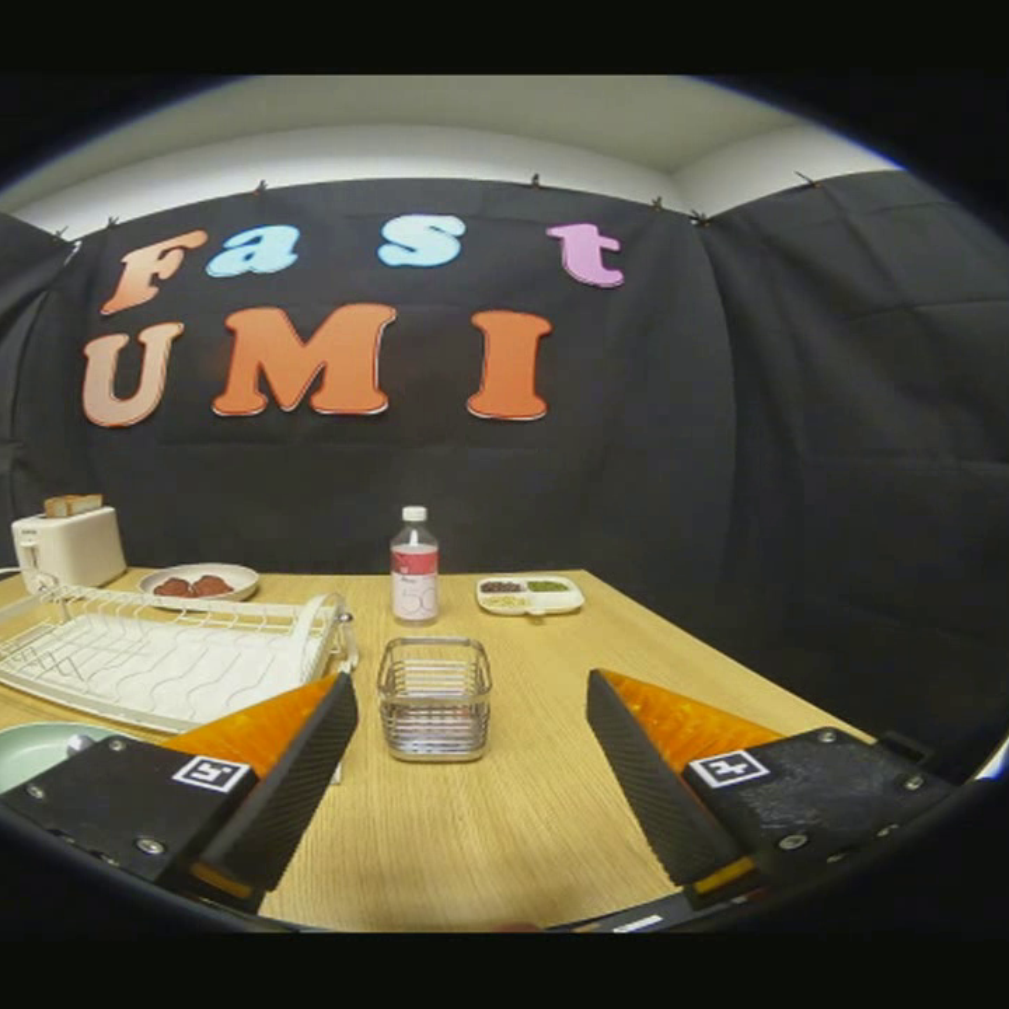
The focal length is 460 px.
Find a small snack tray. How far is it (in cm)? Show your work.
Position in the image: (530, 594)
Edges: (475, 596), (583, 596)
Size in pixels = 583 − 475 = 108 px
Actual size ≈ 16.2 cm
Distance from the camera = focal length × actual size / size in pixels = 460 × 16.2 / 108 = 69.0 cm
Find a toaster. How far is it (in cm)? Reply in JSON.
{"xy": [69, 544], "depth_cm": 53.7}
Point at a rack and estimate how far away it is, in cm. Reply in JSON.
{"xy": [138, 652], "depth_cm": 41.2}
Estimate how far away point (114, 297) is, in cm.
71.7
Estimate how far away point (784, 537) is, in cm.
76.9
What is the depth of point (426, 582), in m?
0.58
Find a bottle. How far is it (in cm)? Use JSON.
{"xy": [414, 566], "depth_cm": 57.0}
